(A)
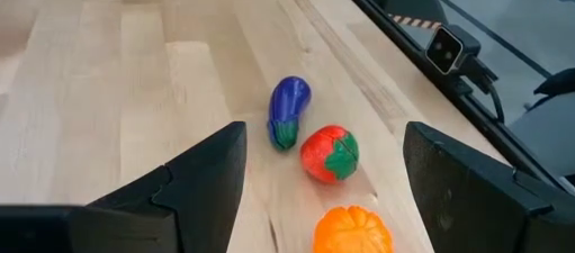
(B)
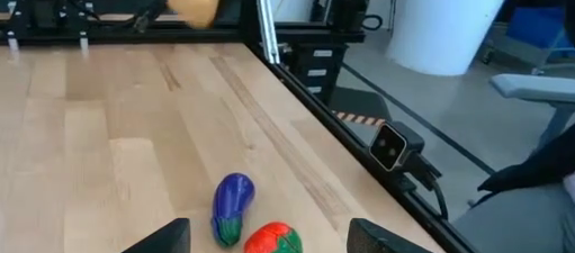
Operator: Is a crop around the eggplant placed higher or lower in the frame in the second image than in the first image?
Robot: lower
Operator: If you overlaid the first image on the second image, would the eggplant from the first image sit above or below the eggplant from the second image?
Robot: above
